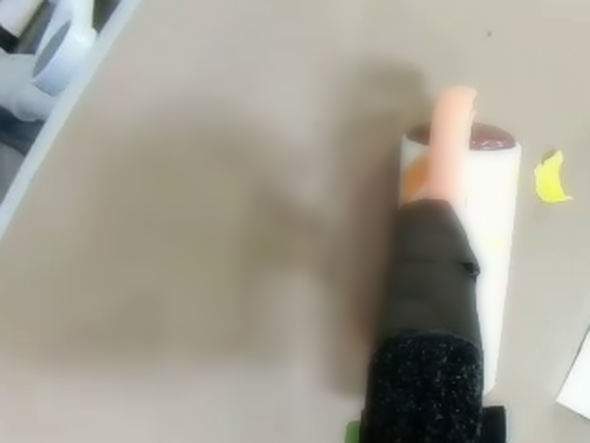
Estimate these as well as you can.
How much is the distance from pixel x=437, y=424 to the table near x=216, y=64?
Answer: 0.143 metres.
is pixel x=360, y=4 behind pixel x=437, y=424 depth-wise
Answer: Yes.
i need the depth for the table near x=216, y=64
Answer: 0.214 metres.
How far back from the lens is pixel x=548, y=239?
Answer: 0.339 metres.
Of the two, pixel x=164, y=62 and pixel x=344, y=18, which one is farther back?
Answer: Pixel x=344, y=18.
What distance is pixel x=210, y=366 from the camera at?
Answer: 0.234 metres.
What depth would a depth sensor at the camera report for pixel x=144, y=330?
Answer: 0.212 metres.
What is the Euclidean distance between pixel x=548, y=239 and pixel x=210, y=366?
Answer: 0.199 metres.
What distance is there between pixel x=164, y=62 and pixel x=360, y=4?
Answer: 0.087 metres.
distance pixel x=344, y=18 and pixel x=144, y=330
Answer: 0.134 metres.
